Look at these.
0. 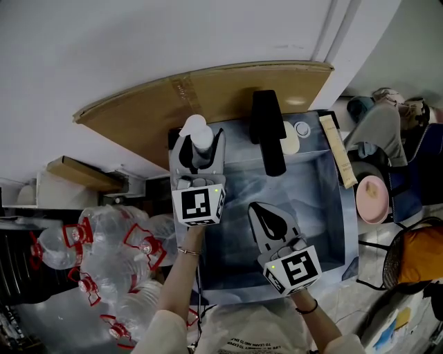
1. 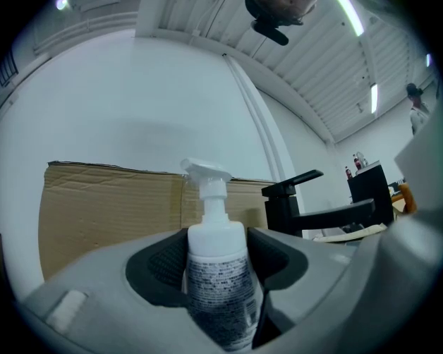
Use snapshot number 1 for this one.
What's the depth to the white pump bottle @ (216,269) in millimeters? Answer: About 59 mm.
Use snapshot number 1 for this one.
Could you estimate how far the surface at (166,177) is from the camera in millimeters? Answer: About 161 mm.
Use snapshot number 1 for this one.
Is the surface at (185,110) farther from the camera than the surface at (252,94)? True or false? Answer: False.
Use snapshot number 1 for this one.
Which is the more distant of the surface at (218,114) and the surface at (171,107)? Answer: The surface at (218,114).
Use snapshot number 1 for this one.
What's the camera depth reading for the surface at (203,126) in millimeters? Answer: About 283 mm.
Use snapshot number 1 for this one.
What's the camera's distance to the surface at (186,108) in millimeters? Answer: About 284 mm.
